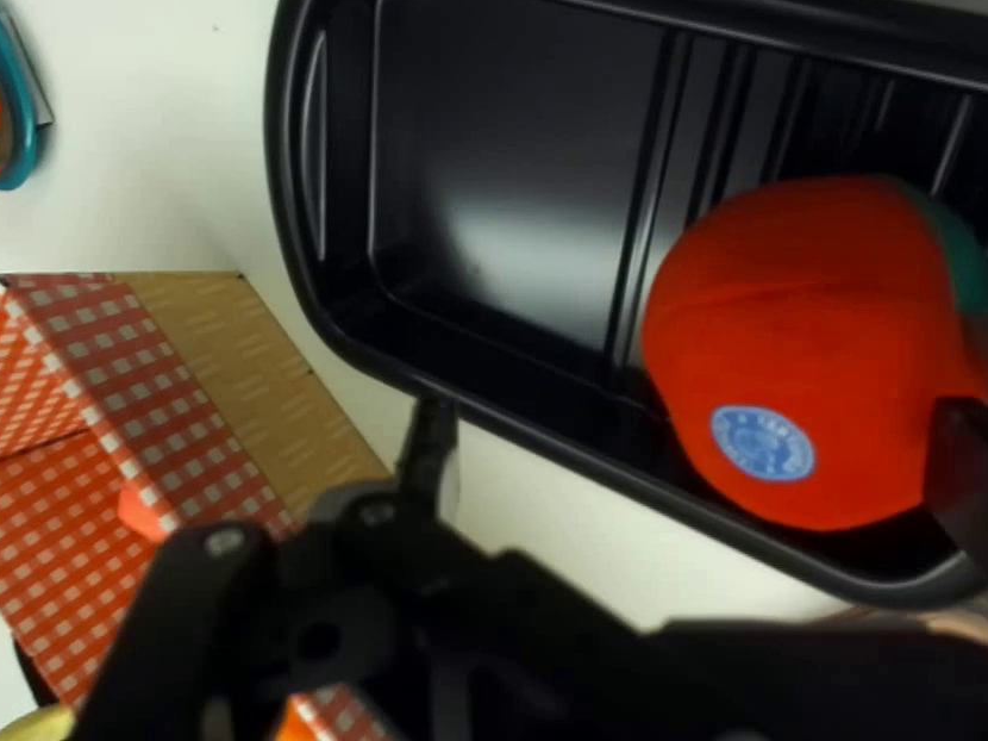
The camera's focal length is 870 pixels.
### Would you mind estimating how wide the orange plush toy is in millimeters?
approximately 64 mm

### Checking: how far is the black baking pan at pixel 541,89 from the orange plush toy at pixel 805,331 in millimeters?
approximately 131 mm

